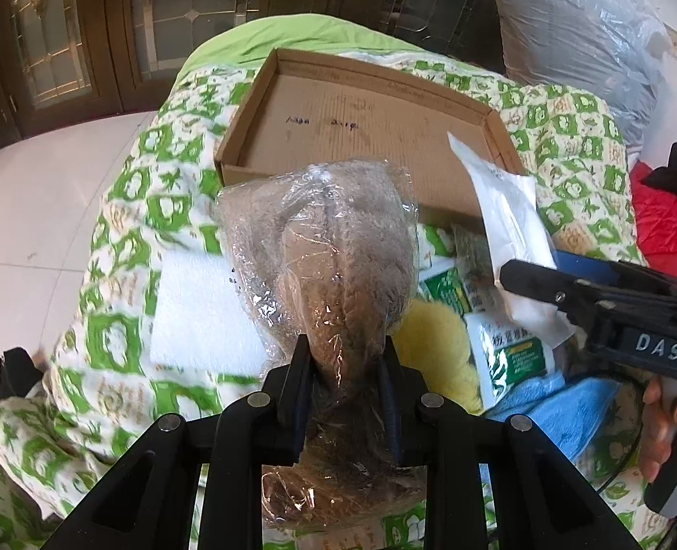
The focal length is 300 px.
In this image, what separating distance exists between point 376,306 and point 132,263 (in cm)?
17.3

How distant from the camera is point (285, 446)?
0.213ft

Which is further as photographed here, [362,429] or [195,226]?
[195,226]

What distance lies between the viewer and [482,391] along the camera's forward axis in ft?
0.57

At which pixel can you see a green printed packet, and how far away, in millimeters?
[510, 350], 178 millimeters

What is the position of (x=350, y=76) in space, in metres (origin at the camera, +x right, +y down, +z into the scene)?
(0.013, -0.242, 0.305)

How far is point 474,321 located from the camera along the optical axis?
18.8 cm

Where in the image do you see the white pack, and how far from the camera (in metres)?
(515, 219), 0.143 metres

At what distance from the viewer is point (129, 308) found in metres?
0.15

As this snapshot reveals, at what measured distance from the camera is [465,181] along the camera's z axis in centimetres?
29.2

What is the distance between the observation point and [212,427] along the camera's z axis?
0.231 feet

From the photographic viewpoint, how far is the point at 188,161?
0.736 ft

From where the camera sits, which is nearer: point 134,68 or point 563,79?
point 563,79

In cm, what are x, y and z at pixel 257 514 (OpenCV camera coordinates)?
(-1.7, 5.0, 4.5)

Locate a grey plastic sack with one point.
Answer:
(582, 31)

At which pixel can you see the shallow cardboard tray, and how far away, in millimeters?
[376, 117], 298 millimeters

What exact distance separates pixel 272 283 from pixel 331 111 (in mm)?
242

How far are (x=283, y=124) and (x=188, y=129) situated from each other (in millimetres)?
94

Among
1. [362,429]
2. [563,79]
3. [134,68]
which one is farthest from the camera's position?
[134,68]

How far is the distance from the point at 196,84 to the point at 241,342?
13.86 inches

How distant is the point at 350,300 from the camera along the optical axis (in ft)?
0.35
